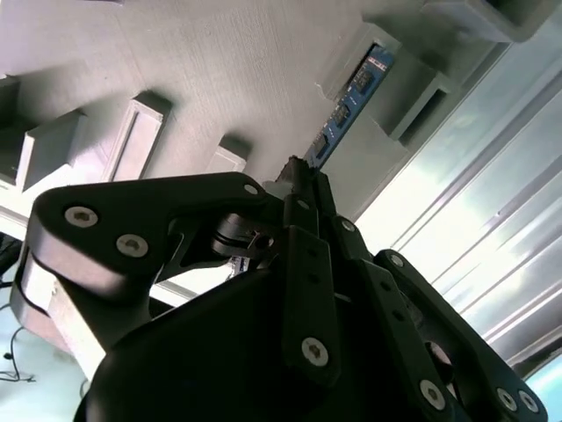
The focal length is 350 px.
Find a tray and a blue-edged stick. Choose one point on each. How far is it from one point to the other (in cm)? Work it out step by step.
Tray: pixel (176, 69), depth ≈ 17.2 cm
Blue-edged stick: pixel (351, 98), depth ≈ 15.1 cm
Offset in the image plane ≈ 8.5 cm
Depth offset = 17.2 - 15.1 = 2.1 cm
Straight-line distance = √(offset in the image plane² + depth offset²) = √(8.5² + 2.1²) = 8.8 cm
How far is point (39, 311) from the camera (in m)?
0.08
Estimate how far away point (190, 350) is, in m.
0.06
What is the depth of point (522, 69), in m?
0.17
